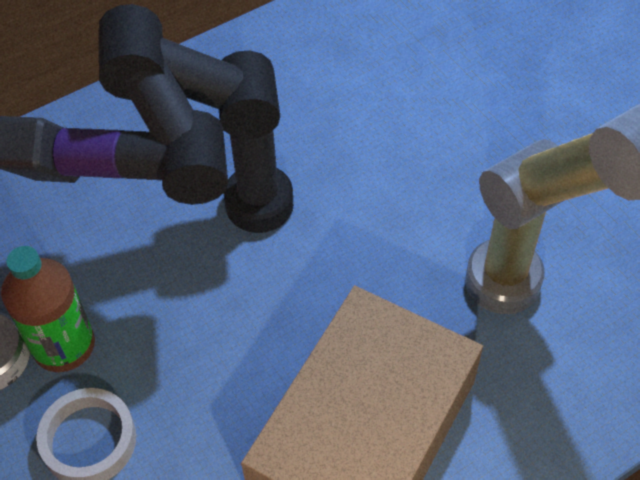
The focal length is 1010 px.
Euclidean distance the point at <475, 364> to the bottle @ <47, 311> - 42.5 cm
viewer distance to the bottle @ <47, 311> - 98.4 cm
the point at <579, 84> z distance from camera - 130.0 cm
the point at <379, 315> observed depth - 101.6 cm
